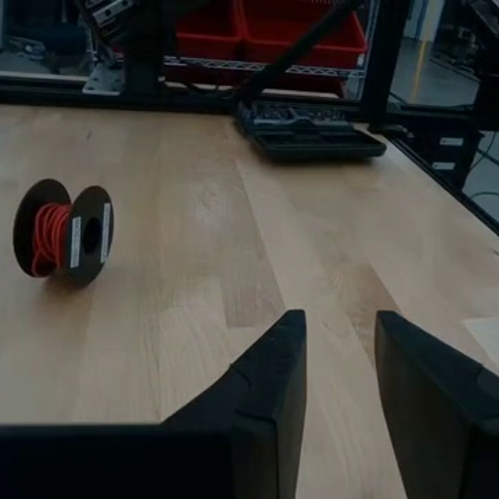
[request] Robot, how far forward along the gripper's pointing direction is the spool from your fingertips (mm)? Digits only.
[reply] 186
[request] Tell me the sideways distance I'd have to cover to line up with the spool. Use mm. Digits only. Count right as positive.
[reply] -148
